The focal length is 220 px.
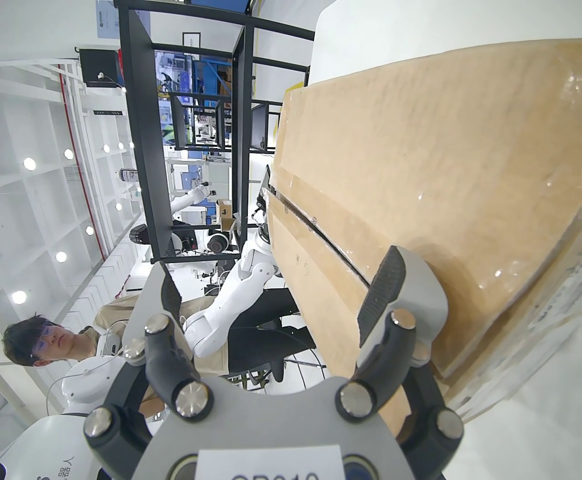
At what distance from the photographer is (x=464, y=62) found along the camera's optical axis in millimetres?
75

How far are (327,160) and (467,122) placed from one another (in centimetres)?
10.7

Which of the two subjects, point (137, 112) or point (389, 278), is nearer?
point (389, 278)

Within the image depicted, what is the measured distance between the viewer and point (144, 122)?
67.5 centimetres

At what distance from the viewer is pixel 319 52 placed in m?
0.522

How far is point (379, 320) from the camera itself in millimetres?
75

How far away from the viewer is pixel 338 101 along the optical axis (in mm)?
158

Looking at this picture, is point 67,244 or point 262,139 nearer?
point 262,139

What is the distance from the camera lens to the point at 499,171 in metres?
0.067

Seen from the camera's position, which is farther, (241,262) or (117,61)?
(117,61)

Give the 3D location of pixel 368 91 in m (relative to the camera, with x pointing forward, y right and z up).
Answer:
(0.128, 0.046, 0.081)

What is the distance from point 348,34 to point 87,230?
20.038 feet

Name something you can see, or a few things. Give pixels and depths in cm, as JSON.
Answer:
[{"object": "crack", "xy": [318, 232], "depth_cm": 19.0}]

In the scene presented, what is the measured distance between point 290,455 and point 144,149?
82.4cm

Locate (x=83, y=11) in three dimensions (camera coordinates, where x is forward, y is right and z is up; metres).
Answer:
(2.111, -2.332, 2.428)

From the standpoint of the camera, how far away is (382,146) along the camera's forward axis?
0.119 m

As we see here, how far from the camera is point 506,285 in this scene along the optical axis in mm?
64

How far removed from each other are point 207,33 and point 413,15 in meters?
3.330
